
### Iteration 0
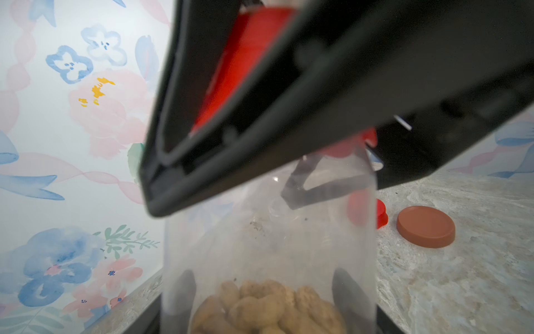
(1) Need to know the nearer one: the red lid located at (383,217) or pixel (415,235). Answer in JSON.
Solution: {"result": "pixel (415,235)"}
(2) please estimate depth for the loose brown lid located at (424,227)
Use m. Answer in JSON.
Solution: {"result_m": 0.331}

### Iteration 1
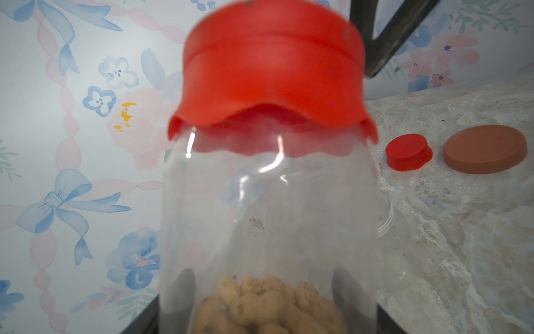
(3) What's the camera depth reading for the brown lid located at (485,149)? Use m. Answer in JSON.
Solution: {"result_m": 0.275}
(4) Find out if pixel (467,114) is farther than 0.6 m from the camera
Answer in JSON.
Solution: {"result": false}

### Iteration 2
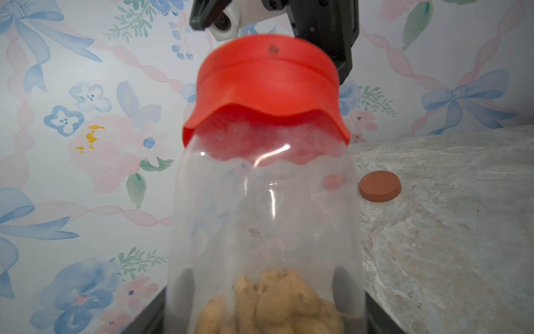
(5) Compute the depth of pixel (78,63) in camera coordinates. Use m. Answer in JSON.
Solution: {"result_m": 0.431}
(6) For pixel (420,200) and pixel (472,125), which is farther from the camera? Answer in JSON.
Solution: {"result": "pixel (472,125)"}
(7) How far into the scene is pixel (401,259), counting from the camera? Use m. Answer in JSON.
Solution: {"result_m": 0.310}
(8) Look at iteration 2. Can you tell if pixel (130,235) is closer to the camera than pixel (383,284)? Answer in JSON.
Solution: {"result": false}

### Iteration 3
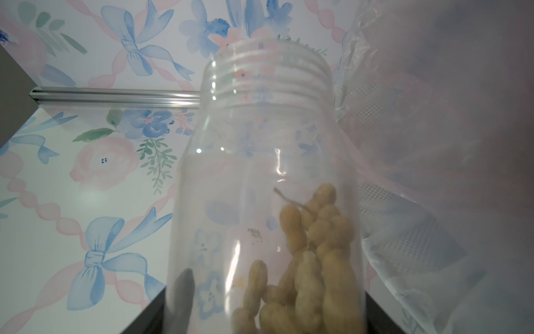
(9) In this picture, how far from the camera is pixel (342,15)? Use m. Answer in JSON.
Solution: {"result_m": 0.434}
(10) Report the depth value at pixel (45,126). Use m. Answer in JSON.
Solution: {"result_m": 0.478}
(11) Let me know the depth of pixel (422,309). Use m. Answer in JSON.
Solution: {"result_m": 0.120}
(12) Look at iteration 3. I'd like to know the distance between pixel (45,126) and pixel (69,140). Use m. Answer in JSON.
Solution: {"result_m": 0.088}

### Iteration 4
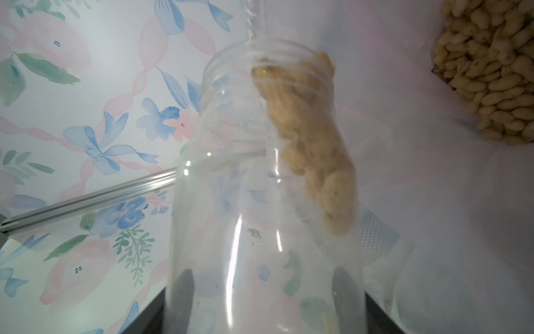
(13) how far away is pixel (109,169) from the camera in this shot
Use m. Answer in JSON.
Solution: {"result_m": 0.533}
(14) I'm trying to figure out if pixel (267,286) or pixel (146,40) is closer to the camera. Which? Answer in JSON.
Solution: {"result": "pixel (267,286)"}
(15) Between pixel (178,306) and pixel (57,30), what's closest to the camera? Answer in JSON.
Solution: {"result": "pixel (178,306)"}
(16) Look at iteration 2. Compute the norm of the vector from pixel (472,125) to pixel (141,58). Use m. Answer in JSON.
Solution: {"result_m": 0.889}
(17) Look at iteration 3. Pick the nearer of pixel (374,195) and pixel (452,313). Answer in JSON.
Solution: {"result": "pixel (452,313)"}
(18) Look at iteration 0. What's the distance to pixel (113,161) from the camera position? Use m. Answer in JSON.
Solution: {"result_m": 0.418}
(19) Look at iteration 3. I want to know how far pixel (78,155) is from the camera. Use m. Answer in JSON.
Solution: {"result_m": 0.438}
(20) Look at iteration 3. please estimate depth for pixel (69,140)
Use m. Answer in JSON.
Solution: {"result_m": 0.461}
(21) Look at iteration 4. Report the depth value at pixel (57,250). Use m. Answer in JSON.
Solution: {"result_m": 0.461}
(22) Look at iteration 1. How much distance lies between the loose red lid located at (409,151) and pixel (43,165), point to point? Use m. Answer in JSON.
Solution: {"result_m": 0.731}
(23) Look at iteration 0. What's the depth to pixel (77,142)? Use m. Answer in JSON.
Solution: {"result_m": 0.377}
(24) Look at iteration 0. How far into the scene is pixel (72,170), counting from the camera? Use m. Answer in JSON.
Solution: {"result_m": 0.379}
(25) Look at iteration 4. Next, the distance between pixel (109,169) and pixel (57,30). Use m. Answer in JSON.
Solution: {"result_m": 0.309}
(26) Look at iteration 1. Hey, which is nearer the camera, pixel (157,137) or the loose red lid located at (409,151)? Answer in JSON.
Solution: {"result": "loose red lid located at (409,151)"}
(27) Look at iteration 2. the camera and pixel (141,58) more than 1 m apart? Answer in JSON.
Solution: {"result": false}
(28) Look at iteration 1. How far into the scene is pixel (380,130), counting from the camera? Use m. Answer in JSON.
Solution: {"result_m": 0.469}
